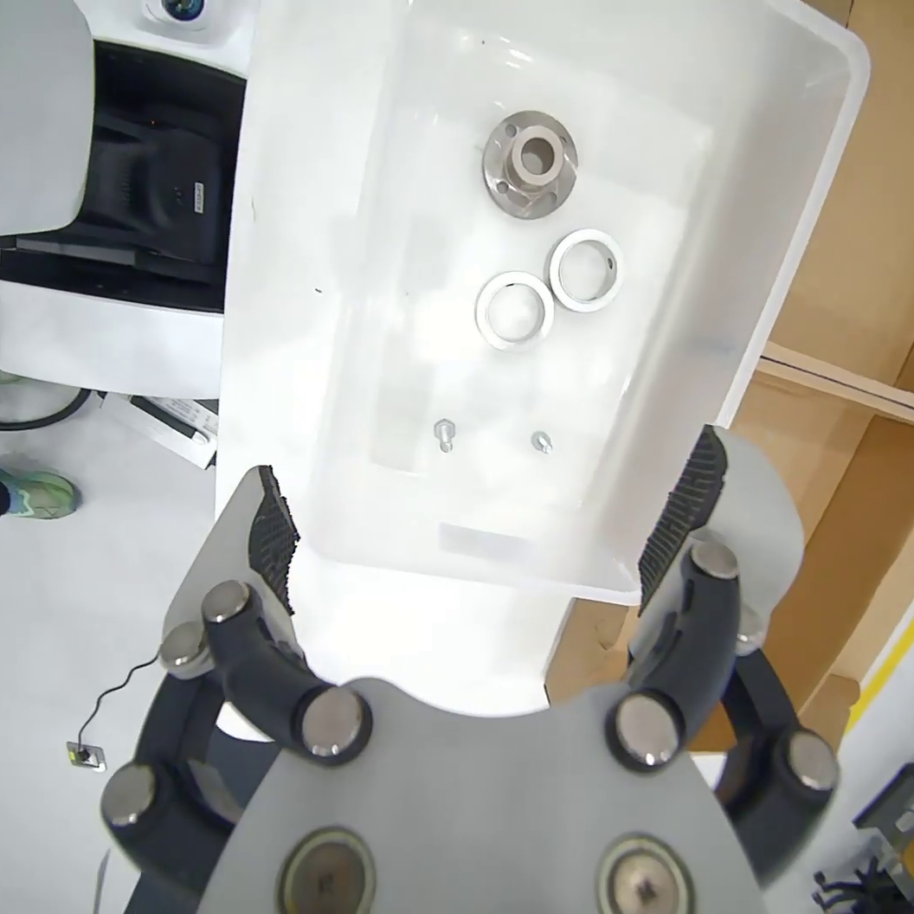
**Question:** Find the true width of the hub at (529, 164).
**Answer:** 5.6 centimetres or so.

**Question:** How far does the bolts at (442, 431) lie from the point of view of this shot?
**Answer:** 29.1 centimetres or so.

